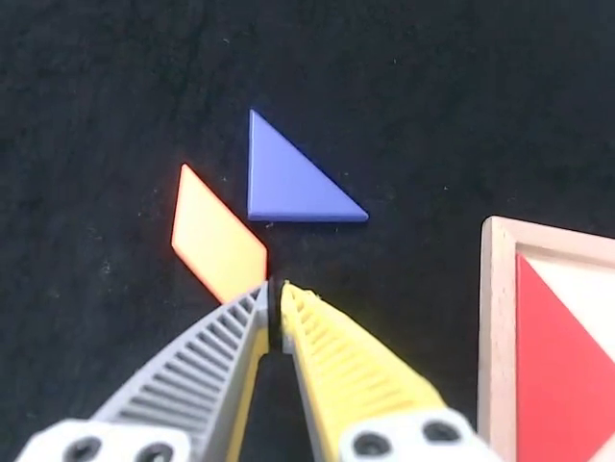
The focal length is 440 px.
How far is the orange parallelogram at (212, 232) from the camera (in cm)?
17.2
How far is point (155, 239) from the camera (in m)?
0.176
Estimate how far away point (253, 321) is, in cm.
11.1
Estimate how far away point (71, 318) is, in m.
0.163
